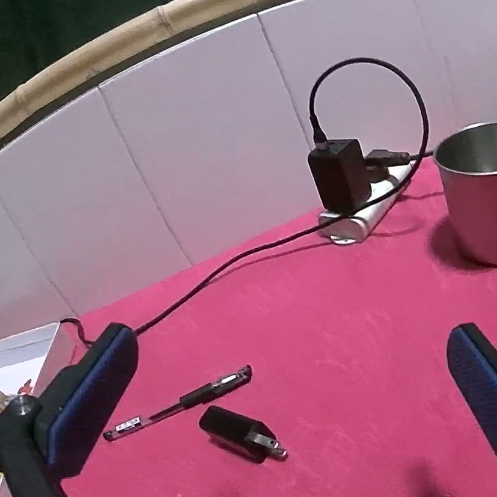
Suppose I mirror this picture across its horizontal axis. Would the black plug adapter then appear on the left or right?
=> Right
With sorted(objs, key=lambda o: o.x), would the black plug adapter appear after or before a detection at the image's centre column?
=> After
